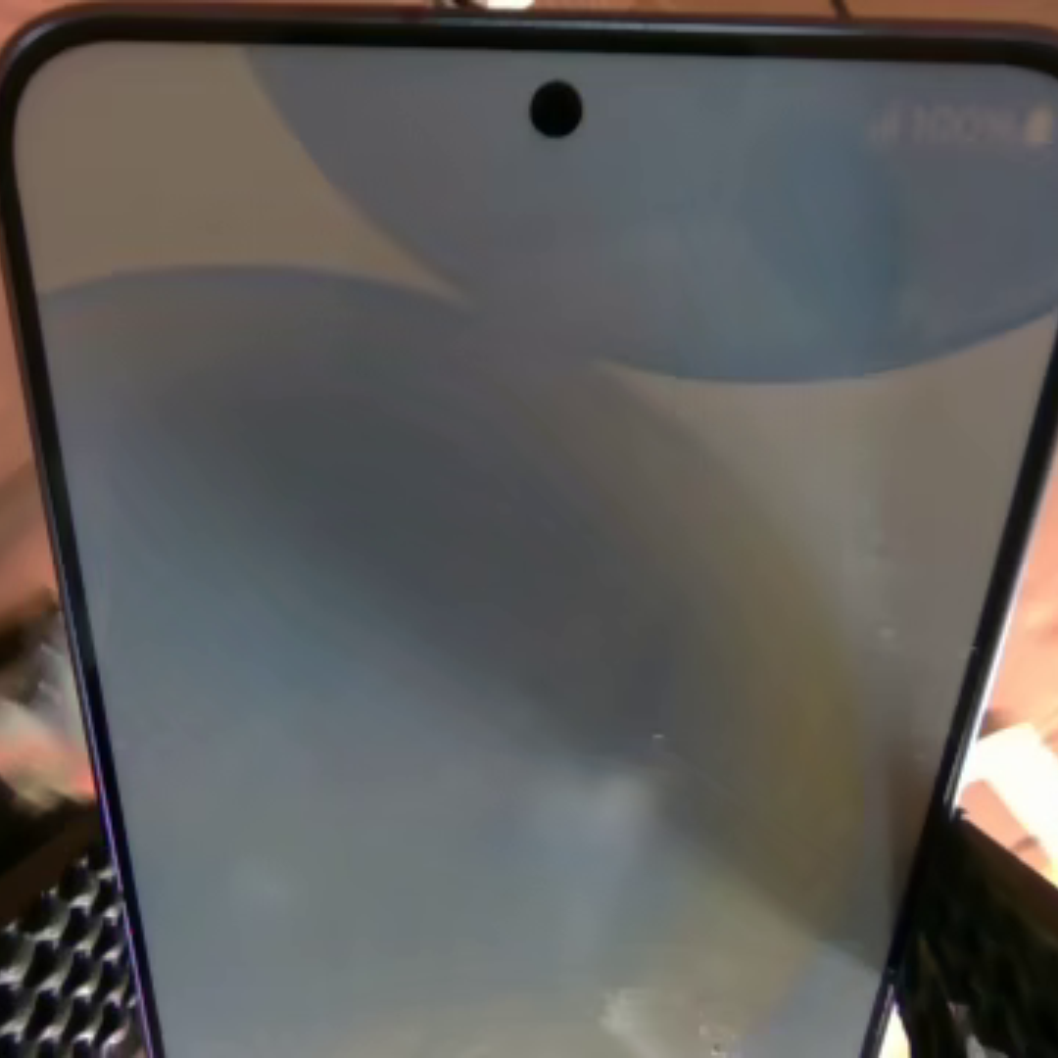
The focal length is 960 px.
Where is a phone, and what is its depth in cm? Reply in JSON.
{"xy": [551, 318], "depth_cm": 6.4}
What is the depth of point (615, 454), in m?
0.068
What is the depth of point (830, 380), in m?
0.065
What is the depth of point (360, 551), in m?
0.072
